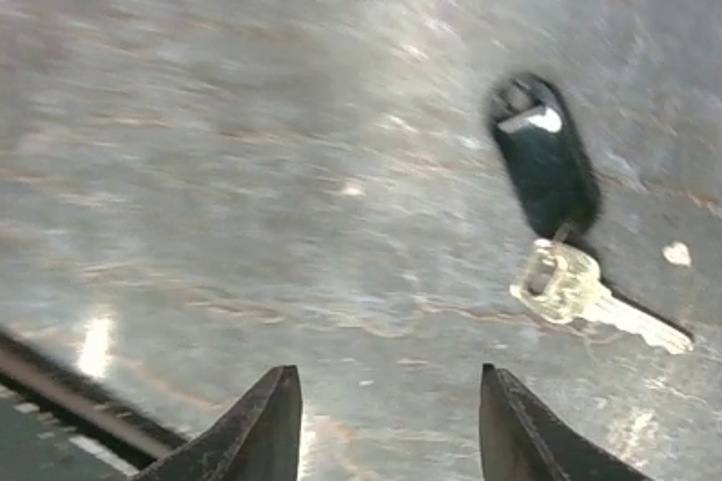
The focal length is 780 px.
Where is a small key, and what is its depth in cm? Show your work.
Pixel: (559, 287)
Endpoints: (527, 264), (682, 351)
Span in pixels = √((682 - 527)² + (351 - 264)²) = 178 px
Actual span ≈ 5.1 cm
Distance = focal length × actual span / span in pixels = 780 × 5.1 / 178 = 22.3 cm
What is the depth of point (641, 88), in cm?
20.6
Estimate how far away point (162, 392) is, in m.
0.30
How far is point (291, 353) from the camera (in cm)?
27.5
